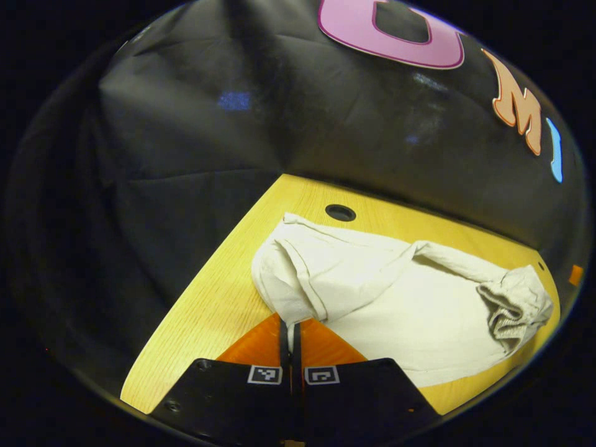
Q1. Quick one: depth of the point at (302,359)?
A1. Somewhere near 7.8 cm.

Q2. What depth does the camera see the wooden table at (207,310) at?
A2. 15.7 cm or so.

Q3. From this vantage point, how far off is the trousers at (393,298)?
A3. Estimated at 18.1 cm.

Q4. Which is closer to where the photo was taken from, the point at (262,341) or the point at (246,86)?
A4. The point at (262,341).

Q5. Depth reading at the point at (301,300)?
A5. Maybe 15.8 cm.

Q6. Range to the point at (380,285)?
A6. The depth is 19.1 cm.

Q7. Say the depth of the point at (319,114).
A7. The point at (319,114) sits about 32.5 cm away.

